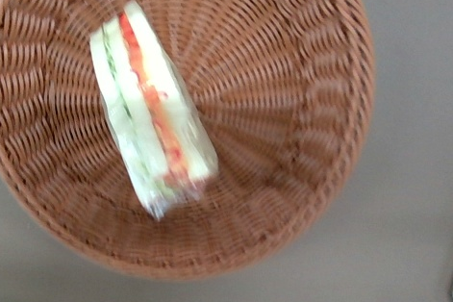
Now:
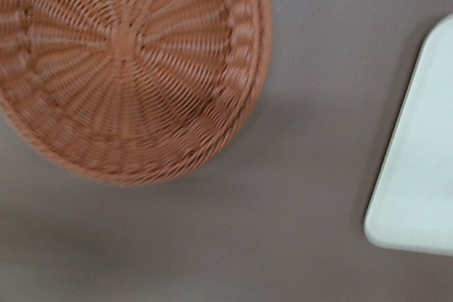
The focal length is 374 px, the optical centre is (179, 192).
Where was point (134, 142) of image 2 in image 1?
[182, 222]
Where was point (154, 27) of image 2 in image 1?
[211, 82]
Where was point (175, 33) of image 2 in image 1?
[237, 88]
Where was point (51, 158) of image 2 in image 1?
[81, 252]
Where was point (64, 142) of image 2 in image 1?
[96, 230]
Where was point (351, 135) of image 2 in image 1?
[442, 197]
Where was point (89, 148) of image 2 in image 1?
[128, 234]
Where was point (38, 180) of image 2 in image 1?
[55, 271]
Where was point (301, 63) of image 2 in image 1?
[386, 118]
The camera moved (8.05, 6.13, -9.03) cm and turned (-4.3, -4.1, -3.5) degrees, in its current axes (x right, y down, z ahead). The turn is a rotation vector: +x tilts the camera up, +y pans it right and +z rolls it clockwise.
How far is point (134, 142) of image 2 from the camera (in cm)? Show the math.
In image 1: (182, 222)
Lens distortion: small
Corrected for the turn = (182, 222) rotated by (4.3, 4.1, 3.5) degrees = (208, 195)
Parallax in x = 208 − 134 = 74 px
Pixels from centre = 208 − 179 = 29 px
Depth = (focal length × move right − pixels from centre × move ahead) / parallax = (374 × 8.05 − 29 × (-9.03)) / 74 = (3010.7 − (-261.87)) / 74 = 3272.57 / 74 = 44.2 cm
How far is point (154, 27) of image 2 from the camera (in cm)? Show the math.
In image 1: (211, 82)
Lens distortion: small
Corrected for the turn = (211, 82) rotated by (4.3, 4.1, 3.5) degrees = (247, 53)
Parallax in x = 247 − 154 = 93 px
Pixels from centre = 247 − 179 = 68 px
Depth = (focal length × move right − pixels from centre × move ahead) / parallax = (374 × 8.05 − 68 × (-9.03)) / 93 = (3010.7 − (-614.04)) / 93 = 3624.74 / 93 = 39.0 cm
